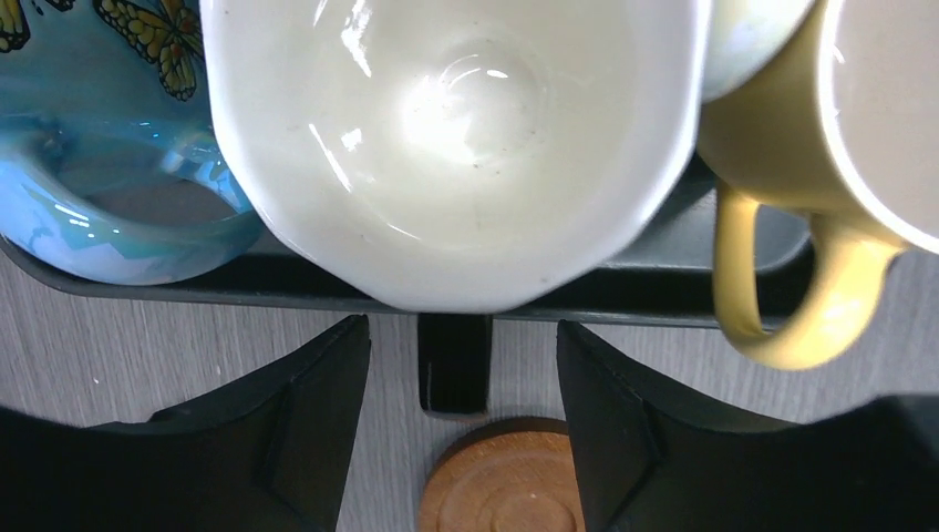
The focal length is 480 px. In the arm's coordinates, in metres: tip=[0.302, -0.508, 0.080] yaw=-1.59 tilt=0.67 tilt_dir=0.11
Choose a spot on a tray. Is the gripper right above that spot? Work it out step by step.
Tray: pixel (647, 288)
Going straight down, the gripper lands at: (475, 284)
Gap right in the picture ~ 0.069 m
Gap up in the picture ~ 0.002 m
Picture right, in the arm's axes = (cos(yaw), sin(yaw)) = (cos(-1.59), sin(-1.59)) = (-0.019, -1.000)
Picture up, in the arm's axes = (-sin(yaw), cos(yaw)) = (1.000, -0.019)
Move = gap right * picture right + gap up * picture up = 0.069 * (-0.019, -1.000) + 0.002 * (1.000, -0.019) = (0.001, -0.069) m
Target = tip + move = (0.302, -0.508) + (0.001, -0.069) = (0.303, -0.577) m
Distance to move = sqrt(0.001**2 + (-0.069)**2) = 0.069 m
Lined up (within 0.02 m)? 0.069 >= 0.02, so no
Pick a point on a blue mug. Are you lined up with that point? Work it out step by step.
Blue mug: pixel (105, 115)
Going straight down, the gripper lands at: (475, 284)
Gap right in the picture ~ -0.090 m
Gap up in the picture ~ 0.061 m
Picture right, in the arm's axes = (cos(yaw), sin(yaw)) = (cos(-1.59), sin(-1.59)) = (-0.019, -1.000)
Picture up, in the arm's axes = (-sin(yaw), cos(yaw)) = (1.000, -0.019)
Move = gap right * picture right + gap up * picture up = -0.090 * (-0.019, -1.000) + 0.061 * (1.000, -0.019) = (0.063, 0.089) m
Target = tip + move = (0.302, -0.508) + (0.063, 0.089) = (0.365, -0.419) m
Distance to move = sqrt(0.063**2 + 0.089**2) = 0.109 m
Lined up (within 0.02 m)? 0.109 >= 0.02, so no
